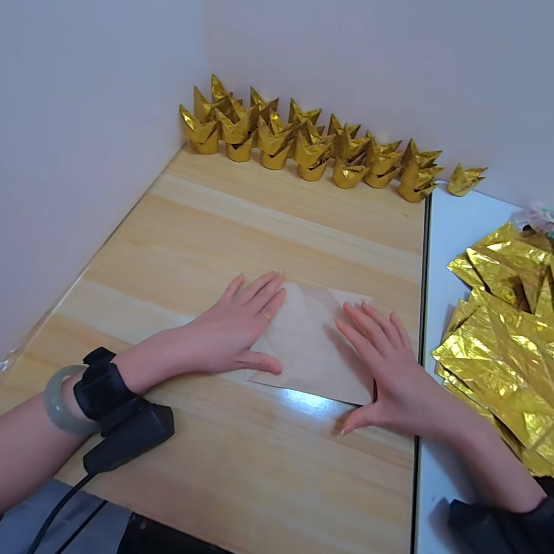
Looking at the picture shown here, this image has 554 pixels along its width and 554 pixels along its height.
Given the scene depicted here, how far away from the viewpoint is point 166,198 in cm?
39.2

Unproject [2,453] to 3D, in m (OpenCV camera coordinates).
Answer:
(-0.219, 0.141, 0.197)

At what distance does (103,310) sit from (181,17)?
1.870ft

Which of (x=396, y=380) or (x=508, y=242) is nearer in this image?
(x=396, y=380)

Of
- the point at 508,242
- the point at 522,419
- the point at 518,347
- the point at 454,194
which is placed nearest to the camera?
the point at 522,419

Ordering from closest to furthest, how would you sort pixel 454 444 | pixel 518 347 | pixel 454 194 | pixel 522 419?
pixel 454 444, pixel 522 419, pixel 518 347, pixel 454 194

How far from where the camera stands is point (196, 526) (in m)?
0.225

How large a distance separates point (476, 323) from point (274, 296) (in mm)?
271

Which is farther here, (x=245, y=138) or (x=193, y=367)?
(x=245, y=138)

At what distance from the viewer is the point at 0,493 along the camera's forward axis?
0.192m

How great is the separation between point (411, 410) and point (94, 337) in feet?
1.168

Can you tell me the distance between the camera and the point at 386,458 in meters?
0.270

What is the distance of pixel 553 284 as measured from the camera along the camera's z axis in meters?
0.354

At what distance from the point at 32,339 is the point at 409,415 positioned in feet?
1.360

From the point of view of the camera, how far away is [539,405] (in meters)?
0.282

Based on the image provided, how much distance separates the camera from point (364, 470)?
262 millimetres

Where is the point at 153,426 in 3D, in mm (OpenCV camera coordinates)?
(-110, 133, 219)

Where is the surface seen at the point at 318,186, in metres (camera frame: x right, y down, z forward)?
(0.079, -0.173, 0.472)

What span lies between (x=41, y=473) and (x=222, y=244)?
295 millimetres

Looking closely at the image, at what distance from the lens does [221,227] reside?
0.381 meters

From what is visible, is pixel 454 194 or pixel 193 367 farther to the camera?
pixel 454 194

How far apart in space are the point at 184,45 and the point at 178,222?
0.407 metres

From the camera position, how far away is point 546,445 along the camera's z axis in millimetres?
269
